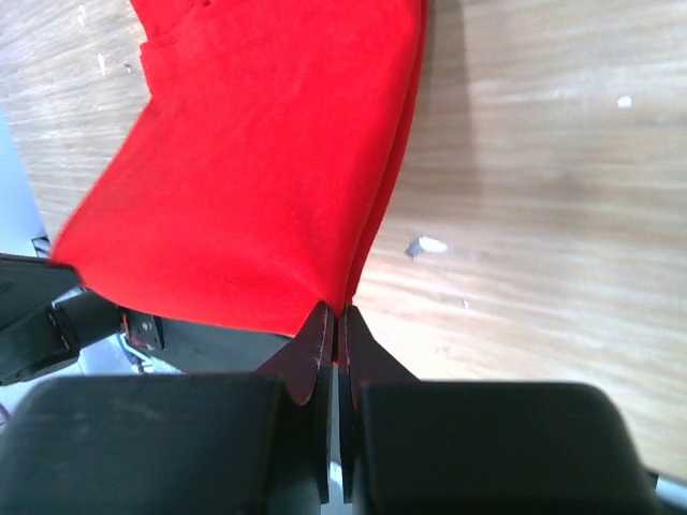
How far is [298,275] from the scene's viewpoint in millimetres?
200

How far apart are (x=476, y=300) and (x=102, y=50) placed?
14.80 inches

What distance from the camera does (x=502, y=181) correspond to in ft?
0.618

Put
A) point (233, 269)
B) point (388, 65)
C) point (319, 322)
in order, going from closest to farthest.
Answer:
point (319, 322) < point (388, 65) < point (233, 269)

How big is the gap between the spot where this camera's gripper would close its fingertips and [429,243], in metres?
0.092

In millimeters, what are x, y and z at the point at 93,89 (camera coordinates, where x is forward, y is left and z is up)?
(398, 240, 160)

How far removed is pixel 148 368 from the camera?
563 mm

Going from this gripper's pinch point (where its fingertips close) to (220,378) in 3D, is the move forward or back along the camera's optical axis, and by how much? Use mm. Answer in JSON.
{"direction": "back", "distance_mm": 115}

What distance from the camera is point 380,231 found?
0.242 meters

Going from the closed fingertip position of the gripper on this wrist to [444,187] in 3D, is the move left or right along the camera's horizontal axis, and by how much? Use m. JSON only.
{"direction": "right", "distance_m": 0.052}

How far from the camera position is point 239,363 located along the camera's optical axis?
1.308 ft

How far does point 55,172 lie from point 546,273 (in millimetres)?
599

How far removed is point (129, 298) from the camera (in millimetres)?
256

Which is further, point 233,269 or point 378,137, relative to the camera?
point 233,269

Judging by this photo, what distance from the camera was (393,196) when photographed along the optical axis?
228mm

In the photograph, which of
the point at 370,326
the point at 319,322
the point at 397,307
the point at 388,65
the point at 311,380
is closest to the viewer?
the point at 311,380

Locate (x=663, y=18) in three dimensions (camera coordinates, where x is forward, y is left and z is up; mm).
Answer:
(137, -105, 78)

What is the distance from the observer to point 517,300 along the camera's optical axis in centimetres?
20.4

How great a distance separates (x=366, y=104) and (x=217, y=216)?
0.103 metres

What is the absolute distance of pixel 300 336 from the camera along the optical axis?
0.104 metres

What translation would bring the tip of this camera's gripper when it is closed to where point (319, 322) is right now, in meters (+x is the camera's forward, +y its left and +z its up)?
(-0.035, 0.004, 0.000)

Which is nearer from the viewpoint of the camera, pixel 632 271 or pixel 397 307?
pixel 632 271

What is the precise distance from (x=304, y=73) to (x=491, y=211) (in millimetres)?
122

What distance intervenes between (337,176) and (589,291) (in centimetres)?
12.6

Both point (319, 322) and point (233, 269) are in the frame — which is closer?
point (319, 322)

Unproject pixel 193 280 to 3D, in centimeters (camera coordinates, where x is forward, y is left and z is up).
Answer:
(22.8, 8.2, -1.3)

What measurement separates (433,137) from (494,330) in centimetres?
10.3
